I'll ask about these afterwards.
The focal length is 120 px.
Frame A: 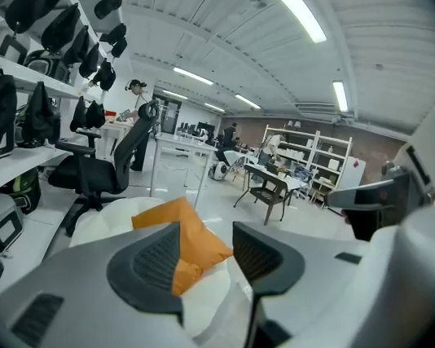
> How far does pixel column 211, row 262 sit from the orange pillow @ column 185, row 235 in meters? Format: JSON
{"answer_m": 0.18}
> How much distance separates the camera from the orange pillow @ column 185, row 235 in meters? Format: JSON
{"answer_m": 0.58}
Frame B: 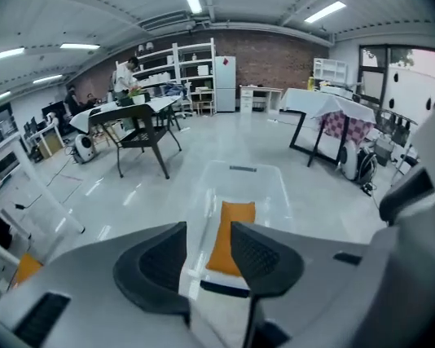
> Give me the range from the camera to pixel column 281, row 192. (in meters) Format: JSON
{"answer_m": 0.61}
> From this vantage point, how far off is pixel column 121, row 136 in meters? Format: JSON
{"answer_m": 2.05}
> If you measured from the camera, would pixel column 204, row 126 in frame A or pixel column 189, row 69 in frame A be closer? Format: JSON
{"answer": "pixel column 189, row 69 in frame A"}
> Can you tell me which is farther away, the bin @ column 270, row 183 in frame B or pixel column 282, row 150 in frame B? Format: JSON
{"answer": "pixel column 282, row 150 in frame B"}
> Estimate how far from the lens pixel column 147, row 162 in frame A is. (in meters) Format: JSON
{"answer_m": 2.59}
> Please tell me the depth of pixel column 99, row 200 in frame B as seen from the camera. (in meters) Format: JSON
{"answer_m": 0.84}
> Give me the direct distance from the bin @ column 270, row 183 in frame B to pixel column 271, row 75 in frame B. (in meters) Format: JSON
{"answer_m": 4.09}
